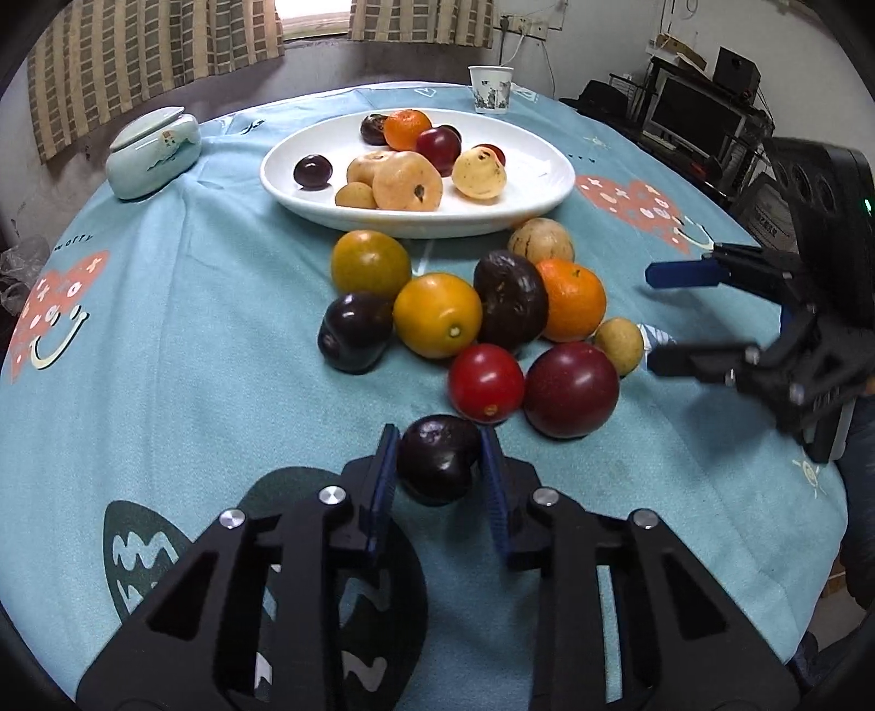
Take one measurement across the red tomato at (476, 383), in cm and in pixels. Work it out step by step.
Real size ≈ 2.9 cm
Endpoints: (448, 383), (524, 383)
Apparent size = 524 − 448 = 76 px
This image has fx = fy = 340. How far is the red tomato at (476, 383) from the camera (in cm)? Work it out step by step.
Distance from the camera = focal length × real size / apparent size = 340 × 2.9 / 76 = 13.0 cm
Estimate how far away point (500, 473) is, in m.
0.09
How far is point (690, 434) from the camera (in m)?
0.14
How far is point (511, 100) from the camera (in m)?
0.49
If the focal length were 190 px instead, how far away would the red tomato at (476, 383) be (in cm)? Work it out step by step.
Distance from the camera = focal length × real size / apparent size = 190 × 2.9 / 76 = 7.2 cm
